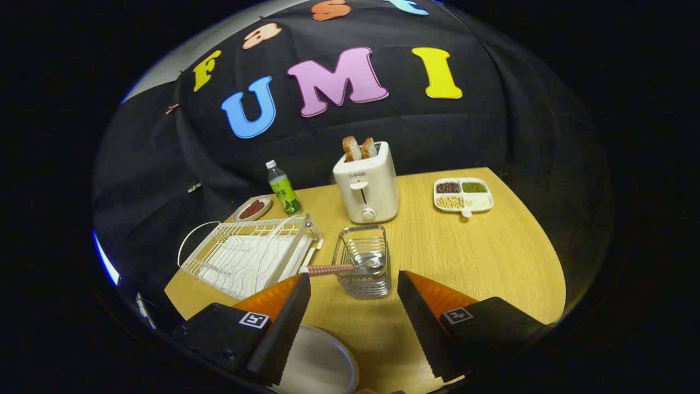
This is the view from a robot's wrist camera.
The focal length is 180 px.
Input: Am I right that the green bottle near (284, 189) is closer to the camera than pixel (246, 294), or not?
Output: No.
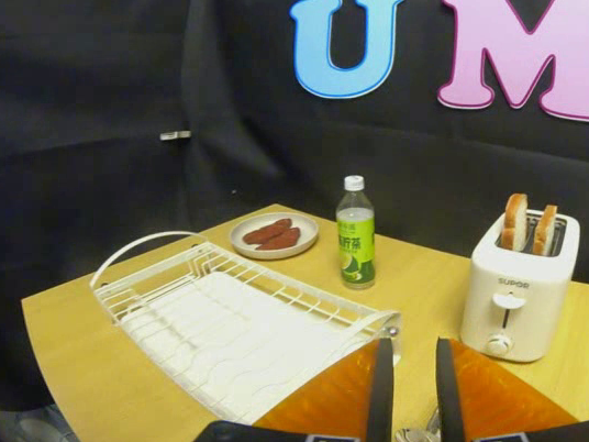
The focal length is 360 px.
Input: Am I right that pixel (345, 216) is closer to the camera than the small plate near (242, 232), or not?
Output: Yes.
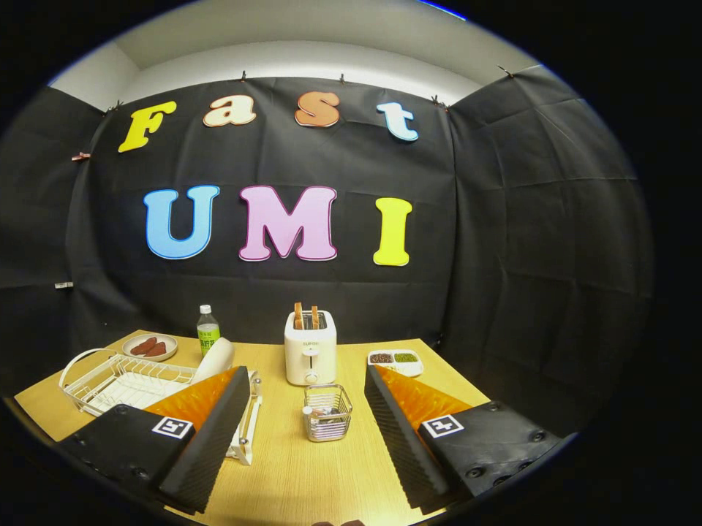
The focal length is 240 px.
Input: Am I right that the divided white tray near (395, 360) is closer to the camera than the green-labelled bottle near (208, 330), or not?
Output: No.
